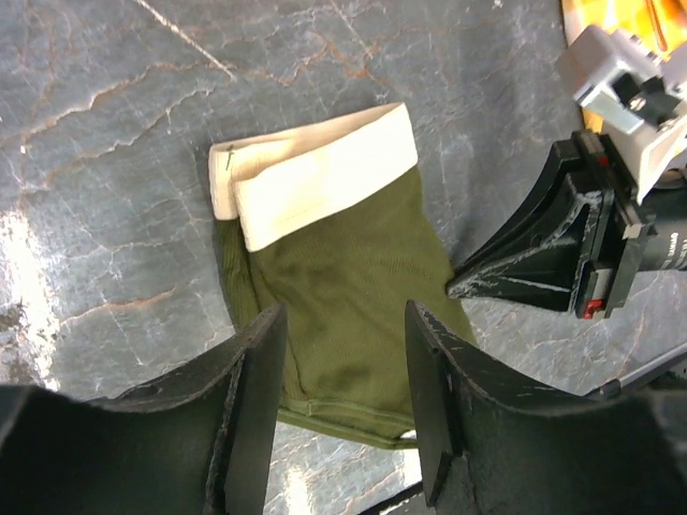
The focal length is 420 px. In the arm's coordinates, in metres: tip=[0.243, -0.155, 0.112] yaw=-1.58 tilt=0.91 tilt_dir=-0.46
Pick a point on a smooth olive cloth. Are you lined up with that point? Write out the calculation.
Smooth olive cloth: at (345, 273)
Spot straight below the gripper: (262, 280)
Gap right in the image ≈ 0.048 m
Gap up in the image ≈ 0.001 m
Image right, in the arm's axes = (cos(yaw), sin(yaw)) = (cos(-1.58), sin(-1.58)) = (-0.009, -1.000)
Image up, in the arm's axes = (-sin(yaw), cos(yaw)) = (1.000, -0.009)
Move = gap right · image right + gap up · image up = 0.048 · (-0.009, -1.000) + 0.001 · (1.000, -0.009) = (0.001, -0.048) m
Goal = tip + move = (0.243, -0.155) + (0.001, -0.048) = (0.244, -0.203) m
Distance to move = √(0.001² + (-0.048)²) = 0.048 m
Lined up (within 0.02 m)? 0.048 ≥ 0.02, so no
